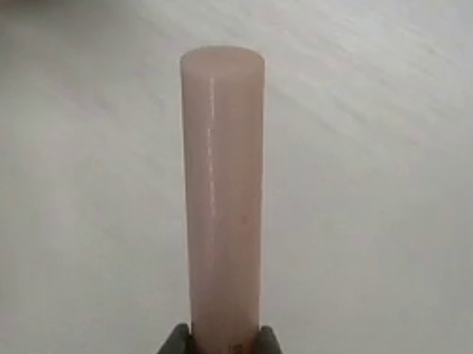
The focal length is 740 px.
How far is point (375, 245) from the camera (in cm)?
33.5
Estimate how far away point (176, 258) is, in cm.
33.8
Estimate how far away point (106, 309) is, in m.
0.342
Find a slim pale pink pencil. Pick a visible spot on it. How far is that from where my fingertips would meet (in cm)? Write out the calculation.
Where the fingertips would meet: pixel (226, 343), depth ≈ 14.9 cm
Slim pale pink pencil: pixel (222, 78), depth ≈ 11.4 cm
Ahead = object depth − fingertip depth = 11.4 − 14.9 = -3.5 cm
Right of the fingertips ≈ 0.1 cm
Down from the fingertips ≈ -4.5 cm
Total distance = √(ahead² + right² + down²) = √((-3.5)² + 0.1² + (-4.5)²) = 5.7 cm
